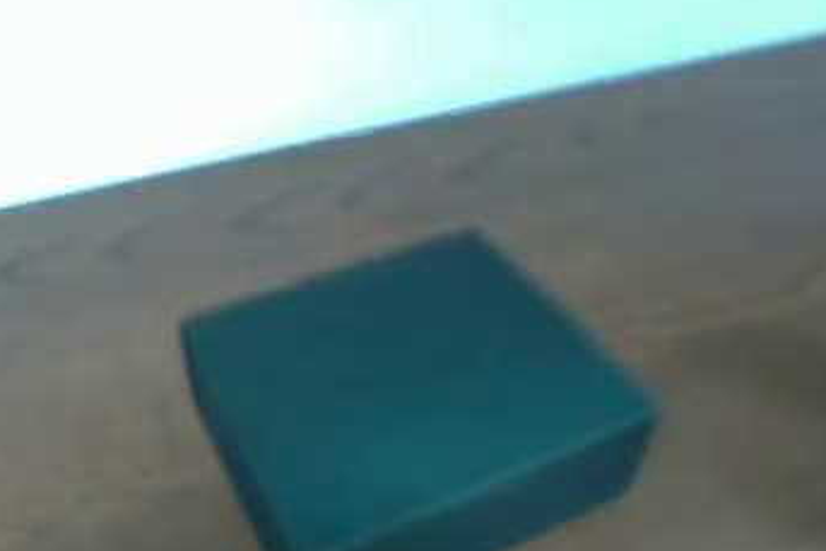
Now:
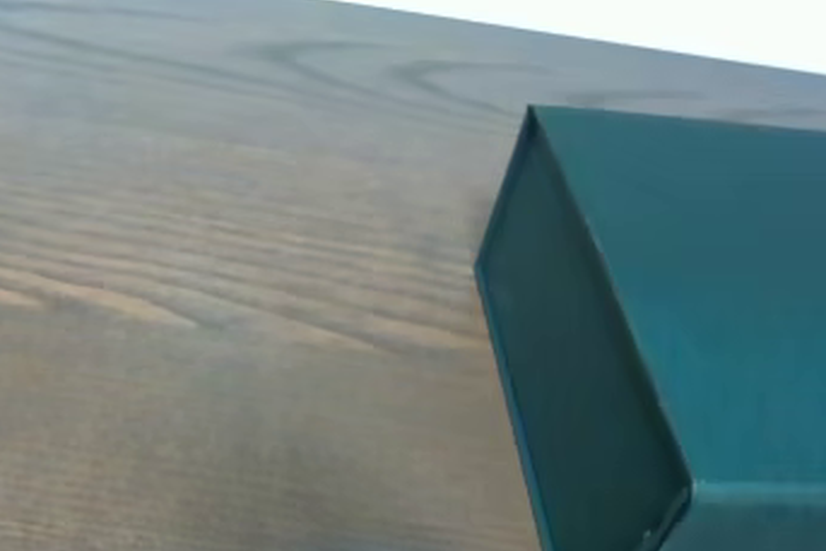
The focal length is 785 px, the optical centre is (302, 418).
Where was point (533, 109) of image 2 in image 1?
[184, 326]
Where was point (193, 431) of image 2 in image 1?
out of view
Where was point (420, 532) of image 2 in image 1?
out of view
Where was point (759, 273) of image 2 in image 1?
[325, 406]
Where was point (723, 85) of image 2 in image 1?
[340, 164]
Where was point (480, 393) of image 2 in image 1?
[222, 503]
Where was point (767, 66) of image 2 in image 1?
[369, 131]
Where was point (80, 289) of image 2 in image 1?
out of view
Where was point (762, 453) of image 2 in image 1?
[333, 531]
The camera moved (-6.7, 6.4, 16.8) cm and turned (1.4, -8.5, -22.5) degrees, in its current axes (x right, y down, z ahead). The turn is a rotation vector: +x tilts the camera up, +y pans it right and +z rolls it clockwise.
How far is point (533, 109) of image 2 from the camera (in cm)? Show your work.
Same point in image 1: (184, 326)
Lens distortion: small
Without the rotation = (184, 326) rotated by (-1.4, 8.5, 22.5) degrees = (338, 330)
Disparity in y = 330 - 109 = 221 px
Pixels from centre = 330 - 418 = -88 px
Depth = (focal length × move down - pixels from centre × move ahead) / disparity = (785 × 6.4 - (-88) × 16.8) / 221 = (5024 - (-1478.4)) / 221 = 6502.4 / 221 = 29.4 cm
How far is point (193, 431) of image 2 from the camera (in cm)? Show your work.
Same point in image 1: out of view, so can't triangulate
Depth ≈ 28.0 cm
